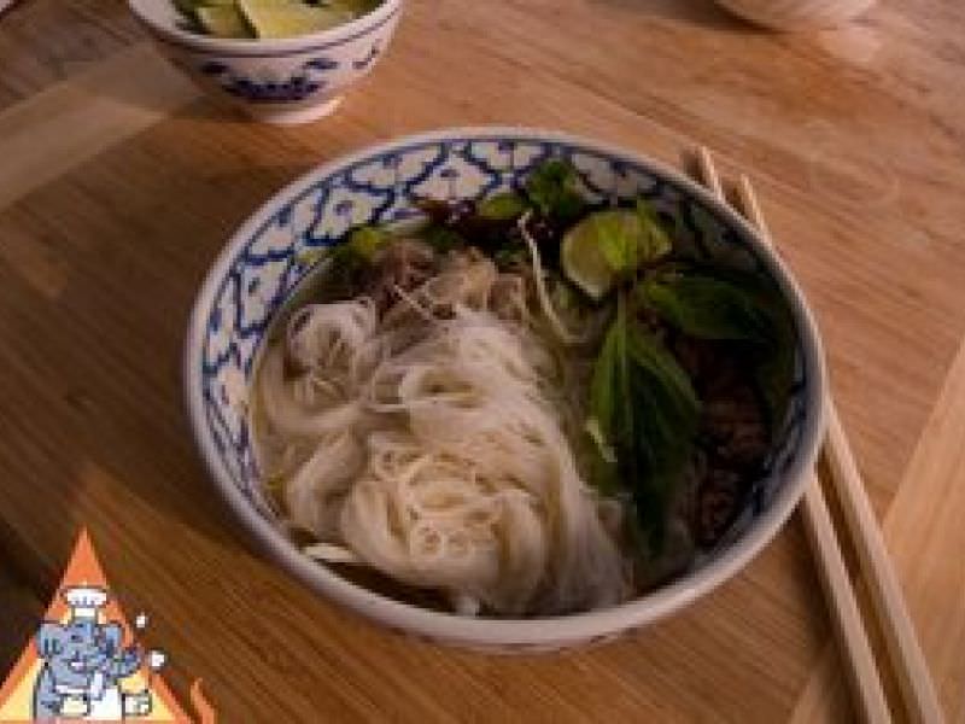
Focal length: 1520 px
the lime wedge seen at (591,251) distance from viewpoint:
20.1 inches.
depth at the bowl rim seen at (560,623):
15.9 inches.
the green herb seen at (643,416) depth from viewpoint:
18.8 inches.
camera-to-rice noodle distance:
18.7 inches.
